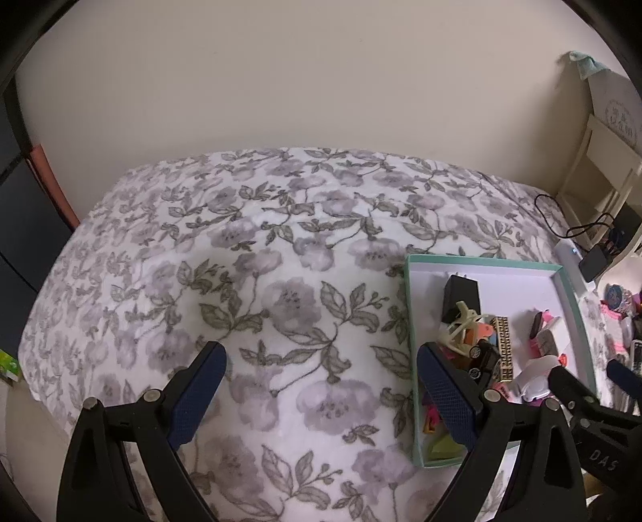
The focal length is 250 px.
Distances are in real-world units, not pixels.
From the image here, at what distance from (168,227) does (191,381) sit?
39.8cm

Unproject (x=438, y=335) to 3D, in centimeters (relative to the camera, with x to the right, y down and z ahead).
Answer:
(13.1, 6.5, 24.6)

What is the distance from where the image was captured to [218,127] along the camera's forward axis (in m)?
0.490

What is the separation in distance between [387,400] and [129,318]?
353mm

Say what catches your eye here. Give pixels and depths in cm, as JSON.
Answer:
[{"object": "tray", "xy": [409, 305], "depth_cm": 24.5}]

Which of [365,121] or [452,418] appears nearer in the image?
[452,418]

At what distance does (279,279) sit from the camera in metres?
0.303

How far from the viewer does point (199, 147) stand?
53.8 centimetres

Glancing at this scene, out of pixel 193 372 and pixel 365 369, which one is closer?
pixel 193 372

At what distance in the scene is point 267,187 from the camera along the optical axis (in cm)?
41.7

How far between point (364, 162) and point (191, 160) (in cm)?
43.3

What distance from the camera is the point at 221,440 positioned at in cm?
19.4

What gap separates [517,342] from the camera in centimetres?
22.6

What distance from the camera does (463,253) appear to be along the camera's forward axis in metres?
0.309

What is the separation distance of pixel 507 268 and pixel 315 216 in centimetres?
29.3

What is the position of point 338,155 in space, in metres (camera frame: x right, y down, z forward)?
(0.039, -0.251, 0.468)

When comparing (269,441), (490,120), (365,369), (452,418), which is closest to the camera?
(452,418)

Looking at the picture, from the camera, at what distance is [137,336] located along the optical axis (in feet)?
0.854
